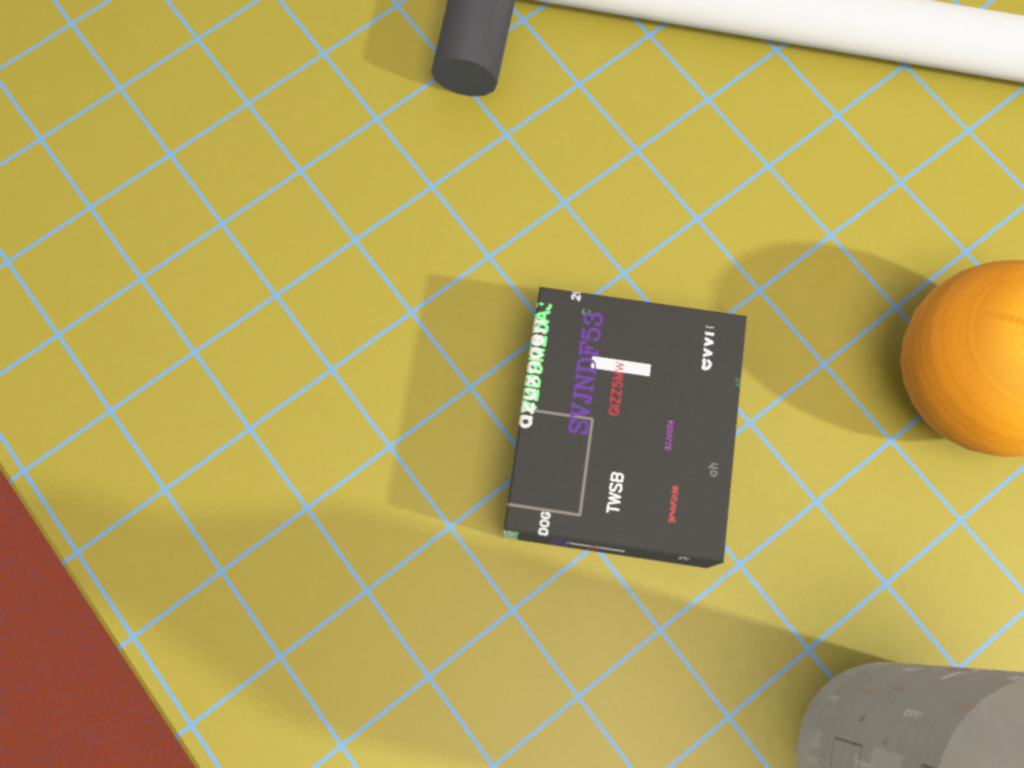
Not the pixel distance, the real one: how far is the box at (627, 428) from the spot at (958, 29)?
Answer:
About 21.0 centimetres
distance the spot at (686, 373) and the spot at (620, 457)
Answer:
About 3.8 centimetres
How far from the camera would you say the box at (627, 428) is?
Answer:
About 34.3 centimetres
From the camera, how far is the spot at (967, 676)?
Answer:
About 26.9 centimetres
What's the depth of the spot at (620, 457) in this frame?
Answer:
About 34.1 centimetres
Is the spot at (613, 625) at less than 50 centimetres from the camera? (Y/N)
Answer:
Y
